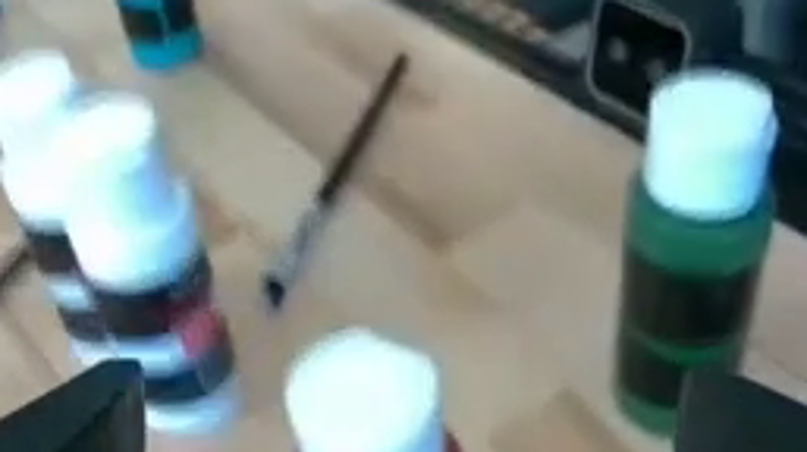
Shifting my gaze from the green bottle @ (701,196) to the white cap @ (365,381) in this shot, do my eyes move left or right?
(A) right
(B) left
Answer:
(B)
A gripper sweeps horizontally across the image from the right edge to the left edge. Which does it pass first, the white cap @ (365,381) or the green bottle @ (701,196)?
(A) the green bottle
(B) the white cap
Answer:
(A)
